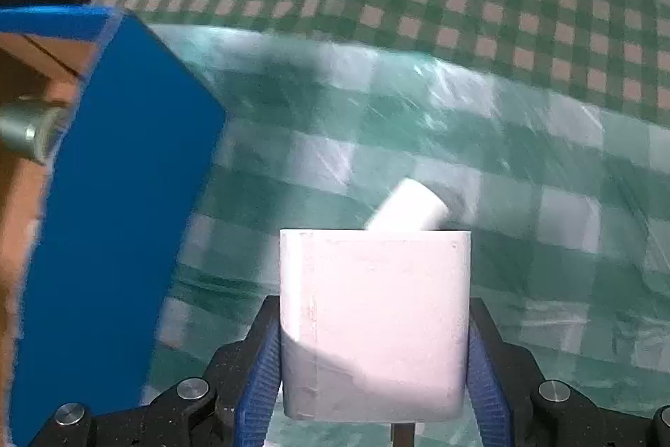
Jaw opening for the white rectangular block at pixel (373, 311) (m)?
0.045
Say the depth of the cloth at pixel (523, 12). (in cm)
61.0
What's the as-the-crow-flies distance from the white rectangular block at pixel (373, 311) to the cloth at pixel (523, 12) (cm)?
65.3
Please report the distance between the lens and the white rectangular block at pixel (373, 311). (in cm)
9.8
